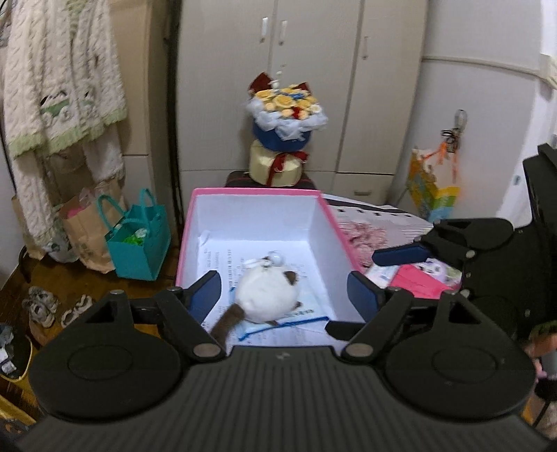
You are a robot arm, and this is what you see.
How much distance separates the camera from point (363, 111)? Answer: 1063mm
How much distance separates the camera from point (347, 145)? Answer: 1150mm
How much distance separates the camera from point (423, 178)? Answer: 888mm
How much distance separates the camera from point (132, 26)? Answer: 739mm
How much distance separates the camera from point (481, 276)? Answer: 127mm
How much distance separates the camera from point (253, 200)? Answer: 425mm
